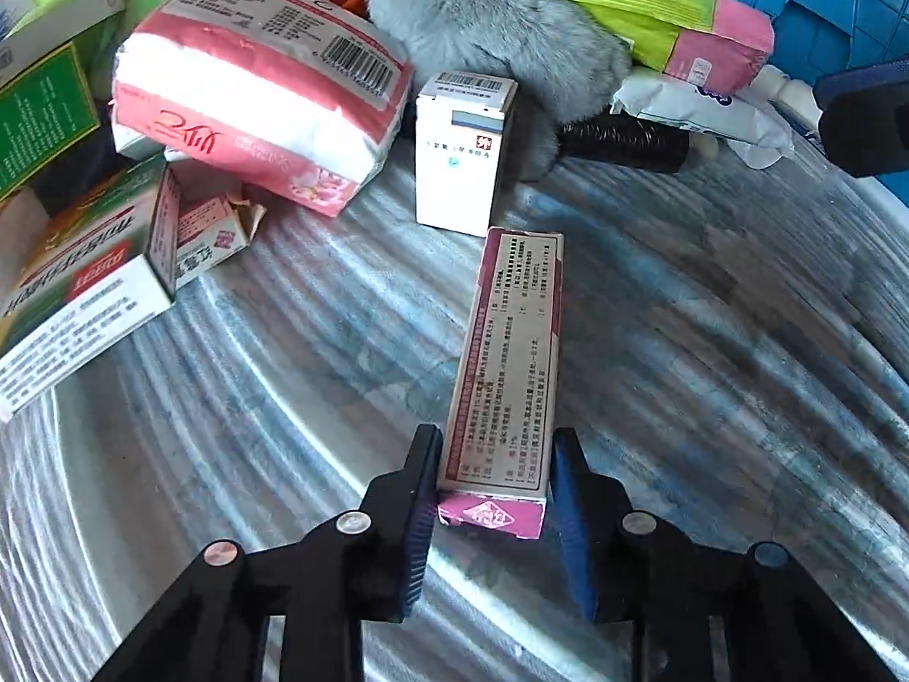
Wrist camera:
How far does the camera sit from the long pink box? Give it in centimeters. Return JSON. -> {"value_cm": 12.8}
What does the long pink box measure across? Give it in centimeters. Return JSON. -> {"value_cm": 2.8}
